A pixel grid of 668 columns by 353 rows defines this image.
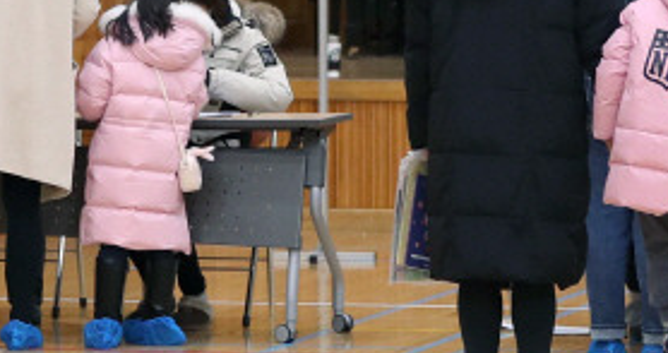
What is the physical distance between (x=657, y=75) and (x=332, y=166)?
10.1 m

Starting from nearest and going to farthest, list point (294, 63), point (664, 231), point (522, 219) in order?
point (522, 219) → point (664, 231) → point (294, 63)

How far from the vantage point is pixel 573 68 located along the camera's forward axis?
1178cm

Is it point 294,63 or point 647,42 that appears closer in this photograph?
point 647,42

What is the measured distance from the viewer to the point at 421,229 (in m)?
12.4

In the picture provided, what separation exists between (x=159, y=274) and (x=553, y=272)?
3837mm

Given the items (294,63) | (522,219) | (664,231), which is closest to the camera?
(522,219)

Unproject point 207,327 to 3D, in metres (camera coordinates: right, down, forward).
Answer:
(-0.38, 0.46, 16.13)

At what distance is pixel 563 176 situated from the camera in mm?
11729

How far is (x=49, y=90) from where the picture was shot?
48.9ft

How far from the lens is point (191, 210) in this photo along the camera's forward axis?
51.6 ft

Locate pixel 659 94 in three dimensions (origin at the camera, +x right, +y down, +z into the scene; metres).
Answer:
(0.78, -0.20, 12.92)

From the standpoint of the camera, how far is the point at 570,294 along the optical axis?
17994 millimetres

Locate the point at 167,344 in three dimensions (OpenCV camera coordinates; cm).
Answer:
(-48, 48, 1525)

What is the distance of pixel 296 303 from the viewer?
15975 millimetres

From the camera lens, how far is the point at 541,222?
1168 centimetres

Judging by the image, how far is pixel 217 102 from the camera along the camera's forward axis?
53.9 ft

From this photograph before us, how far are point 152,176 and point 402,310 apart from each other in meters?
2.09

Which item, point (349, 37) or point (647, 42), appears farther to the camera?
point (349, 37)

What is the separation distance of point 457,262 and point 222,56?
4.41 meters

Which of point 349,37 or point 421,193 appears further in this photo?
point 349,37

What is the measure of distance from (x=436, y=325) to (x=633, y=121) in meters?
3.32

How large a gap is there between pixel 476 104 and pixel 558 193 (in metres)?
0.26
